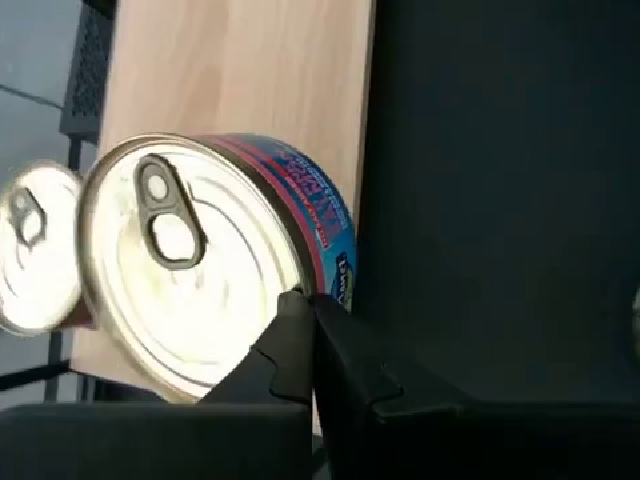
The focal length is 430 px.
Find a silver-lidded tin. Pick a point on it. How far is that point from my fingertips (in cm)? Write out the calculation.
Where the fingertips would meet: pixel (312, 319), depth ≈ 11.0 cm
Silver-lidded tin: pixel (31, 275), depth ≈ 21.0 cm
Ahead = object depth − fingertip depth = 21.0 − 11.0 = 10.0 cm
Right of the fingertips ≈ -12.8 cm
Down from the fingertips ≈ -0.4 cm
Straight-line distance = √(ahead² + right² + down²) = √(10.0² + (-12.8)² + (-0.4)²) = 16.2 cm
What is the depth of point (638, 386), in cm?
19.8
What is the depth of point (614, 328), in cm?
20.5
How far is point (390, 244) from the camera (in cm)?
25.8
